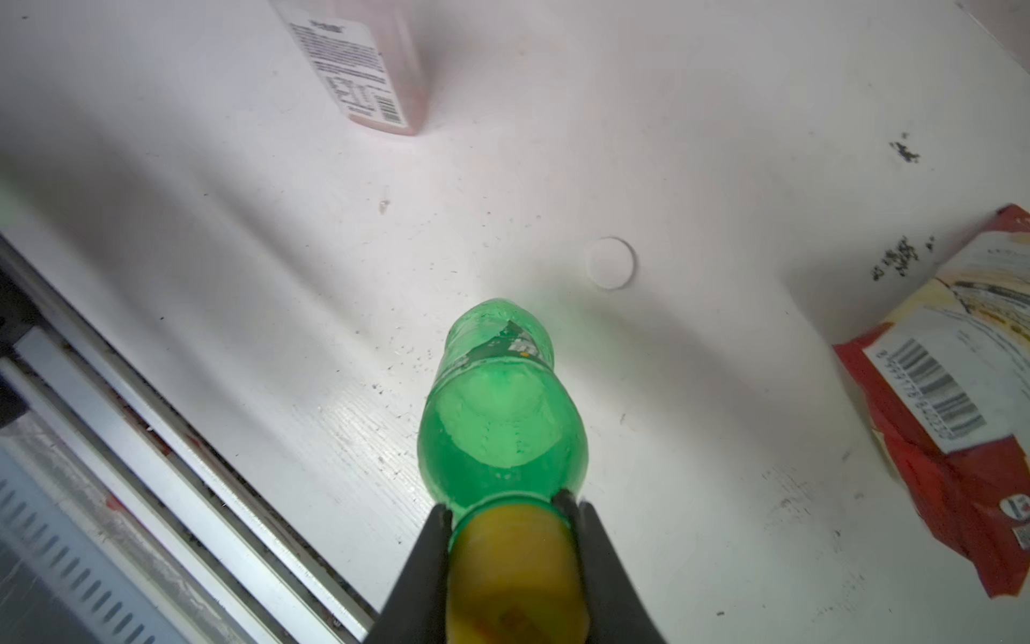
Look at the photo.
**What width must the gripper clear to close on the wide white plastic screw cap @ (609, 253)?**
roughly 4.0 cm

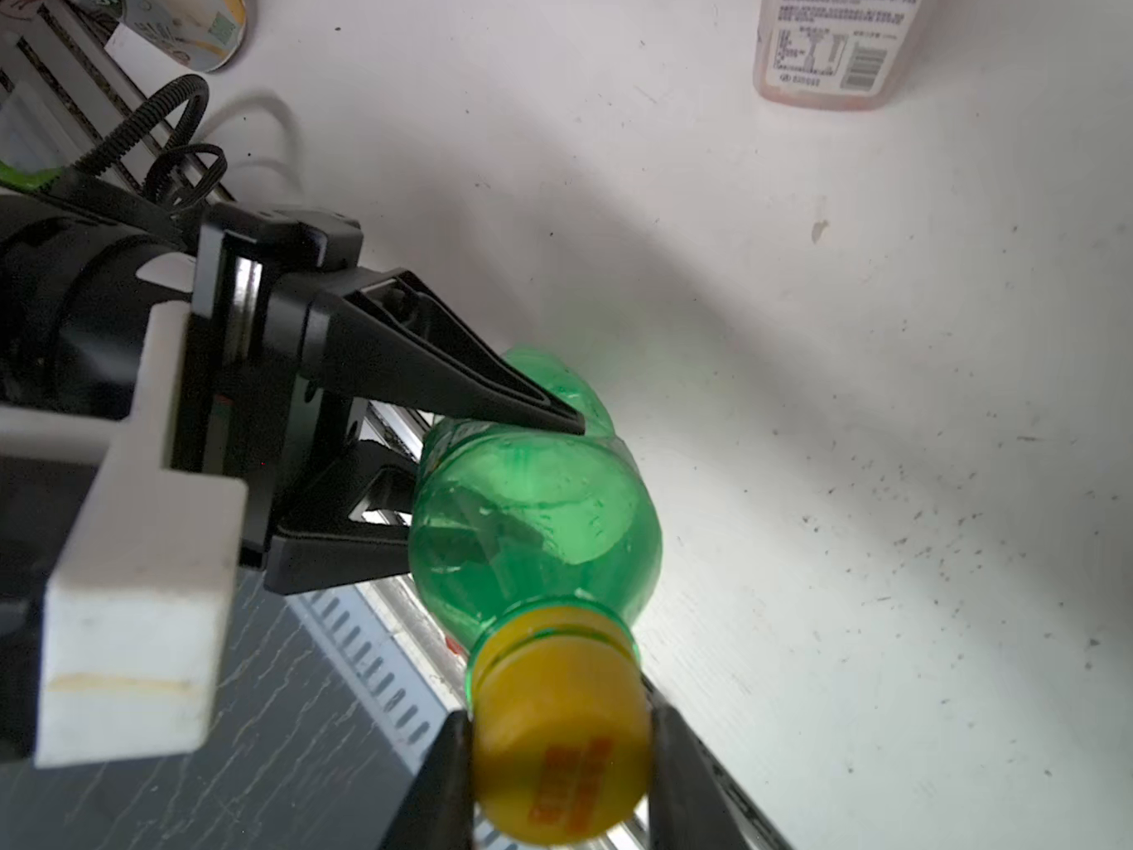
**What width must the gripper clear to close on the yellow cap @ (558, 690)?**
roughly 2.7 cm

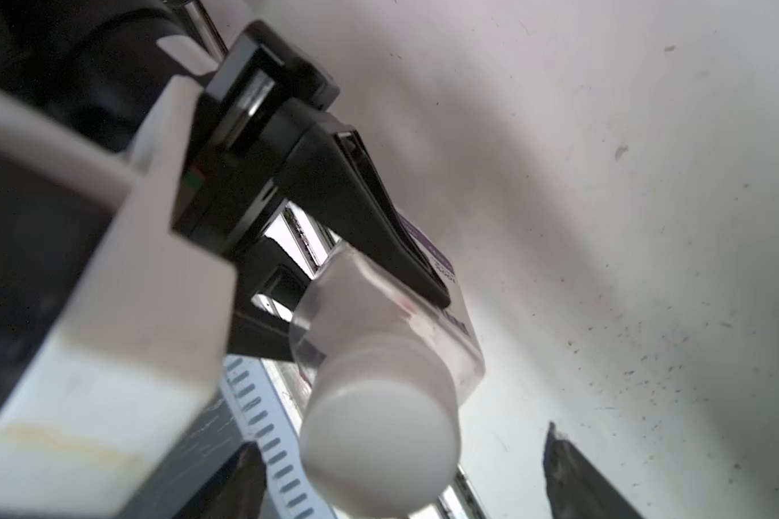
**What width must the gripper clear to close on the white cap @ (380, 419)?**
roughly 3.6 cm

